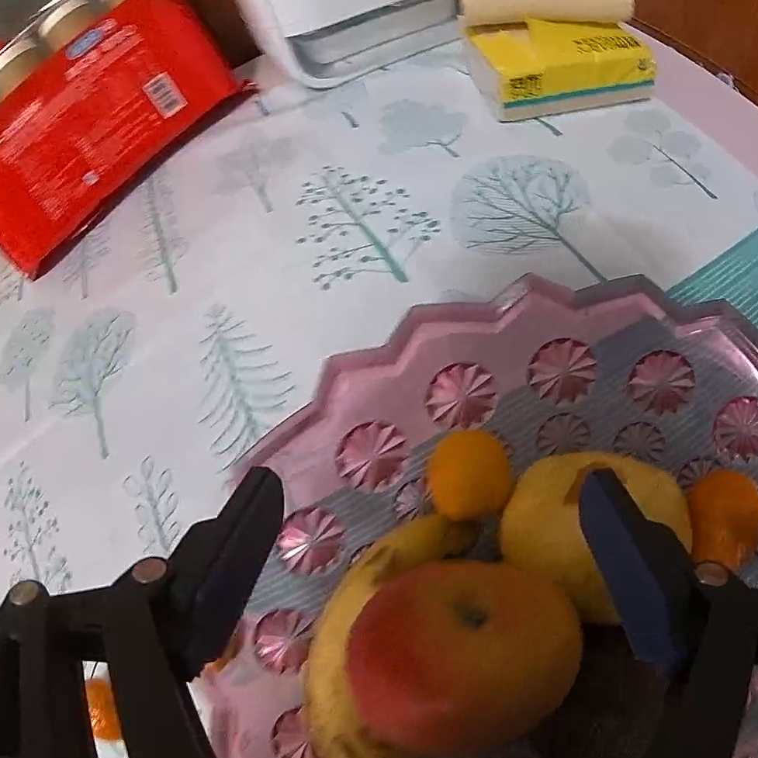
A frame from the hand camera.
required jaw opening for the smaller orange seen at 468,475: 32mm.
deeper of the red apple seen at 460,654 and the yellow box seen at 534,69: The yellow box.
